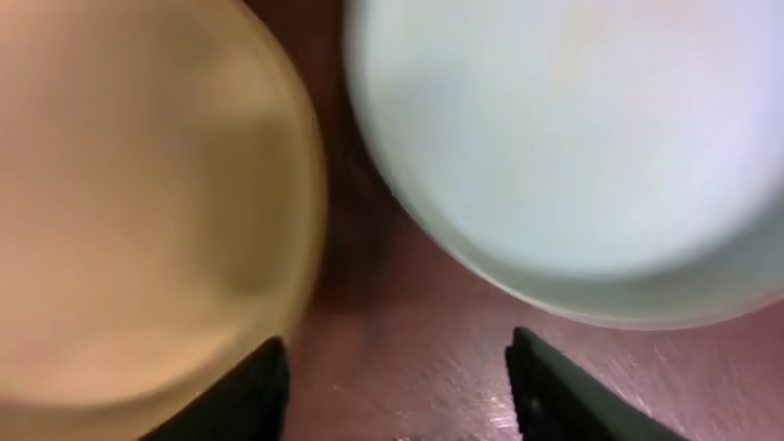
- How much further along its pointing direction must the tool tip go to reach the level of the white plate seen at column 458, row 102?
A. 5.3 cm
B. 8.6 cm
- B
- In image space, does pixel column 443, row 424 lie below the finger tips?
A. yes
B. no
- A
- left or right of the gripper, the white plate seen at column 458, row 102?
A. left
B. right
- B
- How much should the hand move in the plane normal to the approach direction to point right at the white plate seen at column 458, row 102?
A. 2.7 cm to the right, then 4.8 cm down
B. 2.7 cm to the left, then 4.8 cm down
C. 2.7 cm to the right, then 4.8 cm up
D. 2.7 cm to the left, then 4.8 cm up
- C
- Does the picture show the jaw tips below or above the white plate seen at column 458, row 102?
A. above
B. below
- B
